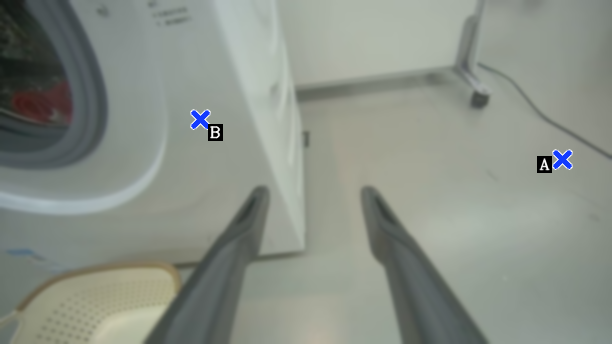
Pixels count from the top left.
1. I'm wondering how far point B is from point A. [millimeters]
approx. 751mm
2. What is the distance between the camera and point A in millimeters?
approx. 514mm
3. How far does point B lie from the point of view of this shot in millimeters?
approx. 220mm
